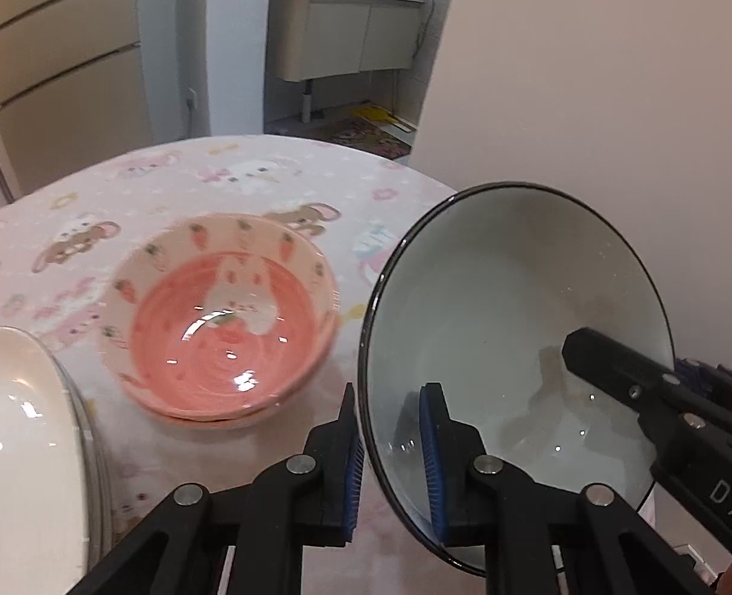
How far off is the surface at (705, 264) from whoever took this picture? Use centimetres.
Around 28.0 cm.
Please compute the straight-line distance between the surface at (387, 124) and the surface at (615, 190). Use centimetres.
Around 188.2 cm.
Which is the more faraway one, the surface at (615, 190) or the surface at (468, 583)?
The surface at (615, 190).
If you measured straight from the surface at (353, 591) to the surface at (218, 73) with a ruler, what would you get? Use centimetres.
Around 144.1 cm.
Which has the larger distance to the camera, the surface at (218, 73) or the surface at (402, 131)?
The surface at (402, 131).
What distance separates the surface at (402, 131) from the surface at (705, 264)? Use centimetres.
Around 191.6 cm.
